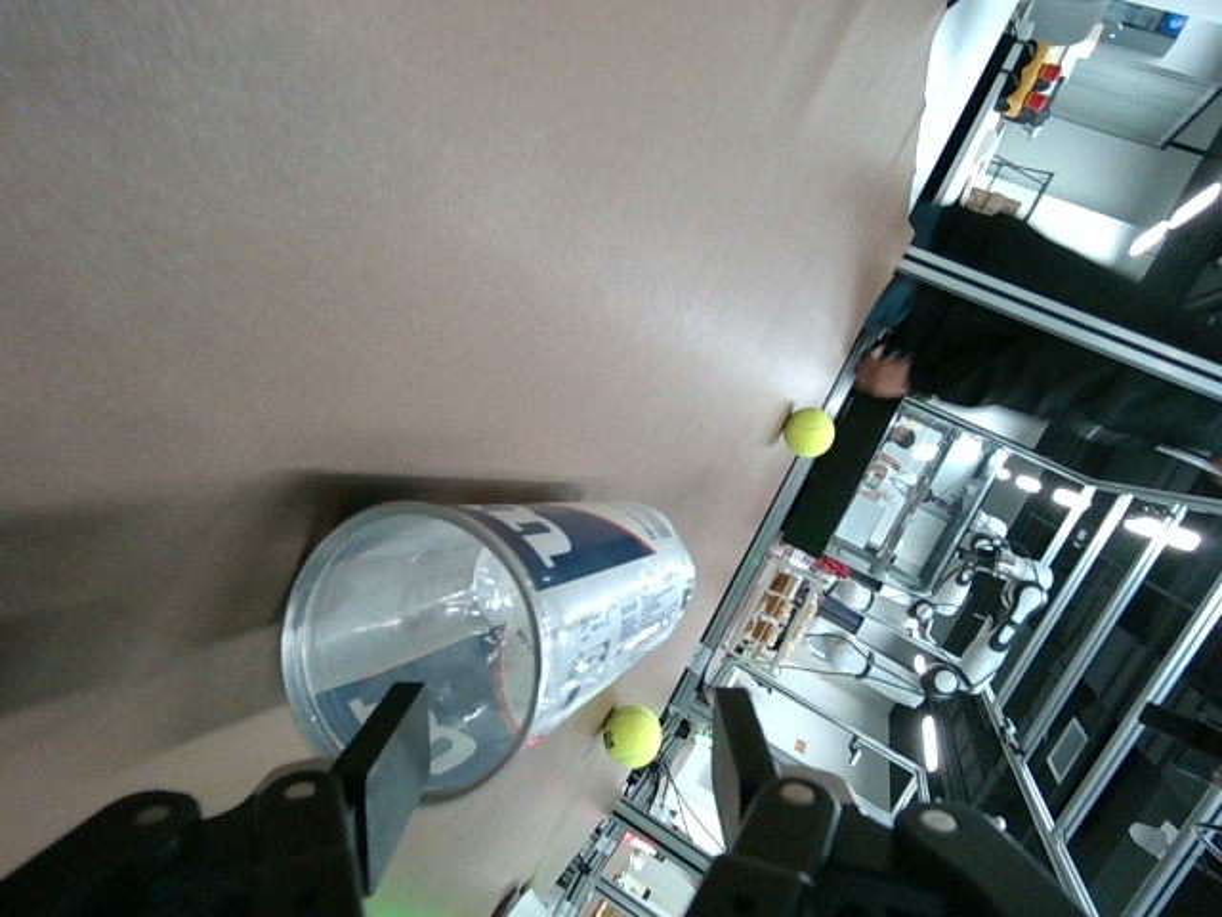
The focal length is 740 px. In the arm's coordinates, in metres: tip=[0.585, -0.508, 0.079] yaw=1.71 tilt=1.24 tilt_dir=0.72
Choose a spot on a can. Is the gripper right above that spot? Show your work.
Can: at (554, 593)
Where the gripper would land: (320, 582)
Gap right in the picture ≈ 0.029 m
Gap up in the picture ≈ -0.001 m
Picture right, in the arm's axes = (cos(yaw), sin(yaw)) = (cos(1.71), sin(1.71)) = (-0.139, 0.990)
Picture up, in the arm's axes = (-sin(yaw), cos(yaw)) = (-0.990, -0.139)
Move = gap right × picture right + gap up × picture up = 0.029 × (-0.139, 0.990) + (-0.001) × (-0.990, -0.139) = (-0.003, 0.029) m
New position = tip + move = (0.585, -0.508) + (-0.003, 0.029) = (0.582, -0.479) m
Length of the move = √((-0.003)² + 0.029²) = 0.029 m
Lined up (within 0.02 m)? 0.029 ≥ 0.02, so no
